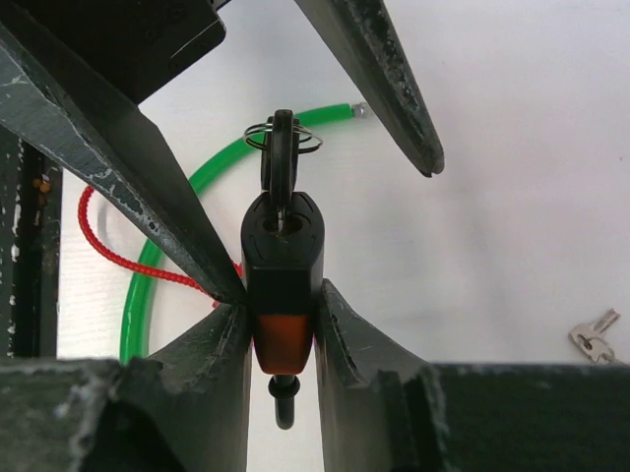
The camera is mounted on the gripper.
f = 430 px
Input: Which of the spot at pixel (436, 63) and the spot at pixel (558, 400) is at the front, depth-wise? Format: JSON
Output: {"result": "spot at pixel (558, 400)"}
Input: Give me the range from the camera to the spot at pixel (75, 217). (Unit: meters) Format: JSON
Output: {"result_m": 0.266}
Input: From the camera, how far is the spot at pixel (328, 393), in meters? Format: JSON
Output: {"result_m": 0.094}
